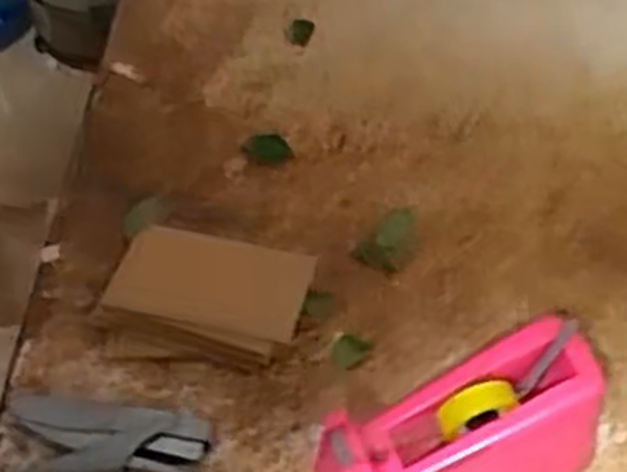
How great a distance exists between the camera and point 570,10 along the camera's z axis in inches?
39.88

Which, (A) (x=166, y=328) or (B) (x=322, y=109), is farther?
(B) (x=322, y=109)

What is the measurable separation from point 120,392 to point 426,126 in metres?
0.339

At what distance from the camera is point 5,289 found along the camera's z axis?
1.505 metres

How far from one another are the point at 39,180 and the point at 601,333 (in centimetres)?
149.8

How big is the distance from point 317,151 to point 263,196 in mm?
61

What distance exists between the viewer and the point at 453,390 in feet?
2.263

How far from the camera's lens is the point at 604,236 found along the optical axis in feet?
2.804

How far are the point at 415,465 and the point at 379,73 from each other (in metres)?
0.404

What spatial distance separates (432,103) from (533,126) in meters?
0.093

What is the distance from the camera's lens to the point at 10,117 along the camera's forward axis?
2.090 meters

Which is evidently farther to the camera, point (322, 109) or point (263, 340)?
point (322, 109)

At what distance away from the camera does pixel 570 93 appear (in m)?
0.952

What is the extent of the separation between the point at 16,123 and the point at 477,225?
4.701ft

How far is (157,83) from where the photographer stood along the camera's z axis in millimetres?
976

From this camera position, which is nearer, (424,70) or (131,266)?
(131,266)

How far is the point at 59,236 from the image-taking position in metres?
0.865

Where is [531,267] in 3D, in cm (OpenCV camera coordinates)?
(17.8, 2.6, 85.0)

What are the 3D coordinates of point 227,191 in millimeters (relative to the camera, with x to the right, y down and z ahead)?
(-75, -39, 926)

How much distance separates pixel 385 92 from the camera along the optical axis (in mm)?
946

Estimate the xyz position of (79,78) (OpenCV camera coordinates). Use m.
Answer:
(-0.442, -0.300, 2.021)
